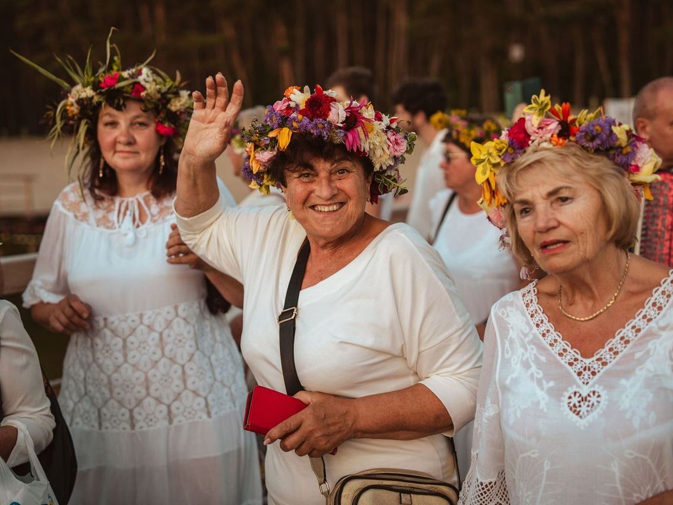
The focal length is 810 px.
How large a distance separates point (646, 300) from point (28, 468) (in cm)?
228

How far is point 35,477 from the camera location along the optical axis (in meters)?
2.93

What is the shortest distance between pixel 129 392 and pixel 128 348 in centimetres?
21

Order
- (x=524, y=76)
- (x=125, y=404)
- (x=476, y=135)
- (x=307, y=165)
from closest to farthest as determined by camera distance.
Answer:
(x=307, y=165), (x=125, y=404), (x=476, y=135), (x=524, y=76)

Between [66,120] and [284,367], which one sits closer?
[284,367]

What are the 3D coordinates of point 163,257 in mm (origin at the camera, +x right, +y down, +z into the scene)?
(-835, 24, 3908)

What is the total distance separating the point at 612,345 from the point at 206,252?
174 cm

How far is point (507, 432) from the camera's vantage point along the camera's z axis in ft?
8.53

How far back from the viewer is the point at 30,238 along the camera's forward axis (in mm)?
17372

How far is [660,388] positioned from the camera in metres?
2.37

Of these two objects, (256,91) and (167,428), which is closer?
(167,428)

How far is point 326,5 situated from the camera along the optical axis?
34321 millimetres

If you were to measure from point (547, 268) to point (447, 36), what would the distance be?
29577mm

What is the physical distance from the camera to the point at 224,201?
3542 mm

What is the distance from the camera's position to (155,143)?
13.3 ft

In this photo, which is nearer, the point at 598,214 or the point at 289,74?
the point at 598,214

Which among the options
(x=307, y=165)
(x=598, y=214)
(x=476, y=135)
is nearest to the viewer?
(x=598, y=214)

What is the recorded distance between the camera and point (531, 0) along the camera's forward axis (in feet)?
103

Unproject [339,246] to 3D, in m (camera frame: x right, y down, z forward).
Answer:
(0.01, -0.02, 3.06)

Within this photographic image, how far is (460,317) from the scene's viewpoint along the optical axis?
2.89 m

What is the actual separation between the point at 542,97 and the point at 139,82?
6.98 ft

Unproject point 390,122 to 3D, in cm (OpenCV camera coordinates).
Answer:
(21, -50, 309)

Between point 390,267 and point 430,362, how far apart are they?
37 centimetres
